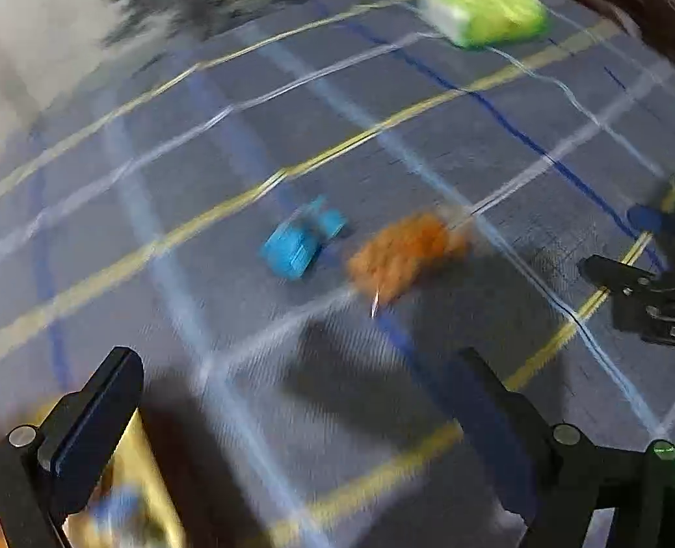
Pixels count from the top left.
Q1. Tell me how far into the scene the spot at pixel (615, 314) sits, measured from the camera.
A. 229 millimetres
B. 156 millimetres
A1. A

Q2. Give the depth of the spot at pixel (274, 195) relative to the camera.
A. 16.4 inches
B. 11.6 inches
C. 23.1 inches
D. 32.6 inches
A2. B

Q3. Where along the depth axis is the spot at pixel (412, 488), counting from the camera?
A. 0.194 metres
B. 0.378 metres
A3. A

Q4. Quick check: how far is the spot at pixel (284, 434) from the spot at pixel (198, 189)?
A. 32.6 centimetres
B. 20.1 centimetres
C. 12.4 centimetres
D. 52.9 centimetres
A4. B

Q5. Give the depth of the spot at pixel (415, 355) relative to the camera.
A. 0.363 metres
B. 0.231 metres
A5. B

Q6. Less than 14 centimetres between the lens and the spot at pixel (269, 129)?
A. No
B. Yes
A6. A

